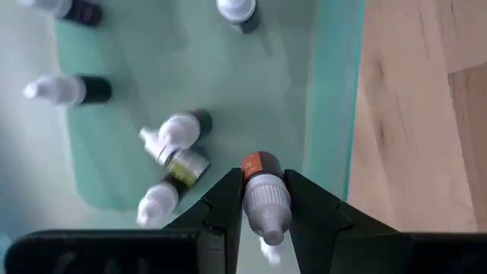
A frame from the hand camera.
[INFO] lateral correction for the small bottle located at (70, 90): Left
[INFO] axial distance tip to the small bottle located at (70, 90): 4cm
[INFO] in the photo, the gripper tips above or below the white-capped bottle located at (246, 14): Below
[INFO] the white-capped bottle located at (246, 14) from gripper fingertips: 9cm
